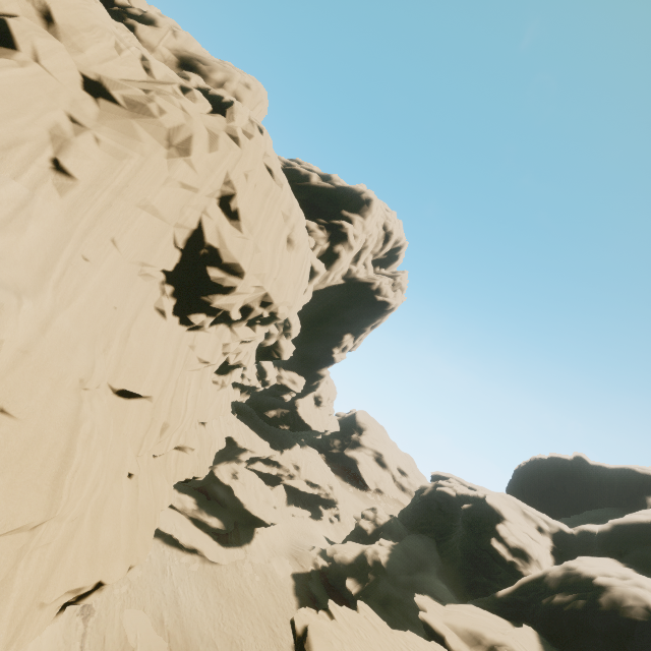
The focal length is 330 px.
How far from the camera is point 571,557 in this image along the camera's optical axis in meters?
34.7

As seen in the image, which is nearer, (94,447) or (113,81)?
(94,447)

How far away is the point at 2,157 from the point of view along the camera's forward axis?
7672 millimetres

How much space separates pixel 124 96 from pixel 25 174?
22.9 ft

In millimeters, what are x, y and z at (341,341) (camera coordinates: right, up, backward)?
(2488, -2488, -51375)

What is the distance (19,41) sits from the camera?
10.8 m

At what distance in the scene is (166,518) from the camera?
32.9m

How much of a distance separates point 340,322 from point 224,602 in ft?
111

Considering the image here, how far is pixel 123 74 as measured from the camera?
47.4 ft

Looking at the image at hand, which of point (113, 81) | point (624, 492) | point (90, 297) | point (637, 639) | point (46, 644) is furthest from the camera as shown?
point (624, 492)

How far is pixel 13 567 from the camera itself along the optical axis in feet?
18.3

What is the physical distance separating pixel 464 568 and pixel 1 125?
4850cm

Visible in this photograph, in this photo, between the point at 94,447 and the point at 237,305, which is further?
the point at 237,305

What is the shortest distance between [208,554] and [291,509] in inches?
829

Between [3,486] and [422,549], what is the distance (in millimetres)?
44052

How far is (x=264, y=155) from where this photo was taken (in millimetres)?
18859

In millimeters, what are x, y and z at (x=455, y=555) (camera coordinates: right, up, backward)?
(15116, -26853, -37938)

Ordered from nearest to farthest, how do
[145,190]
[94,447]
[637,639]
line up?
1. [94,447]
2. [145,190]
3. [637,639]

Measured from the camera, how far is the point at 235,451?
1607 inches

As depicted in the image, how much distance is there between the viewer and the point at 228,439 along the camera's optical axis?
38594 mm

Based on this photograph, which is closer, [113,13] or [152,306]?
[152,306]

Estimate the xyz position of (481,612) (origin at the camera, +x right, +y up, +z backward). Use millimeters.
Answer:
(12457, -22926, -25969)

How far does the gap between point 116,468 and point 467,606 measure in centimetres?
3112
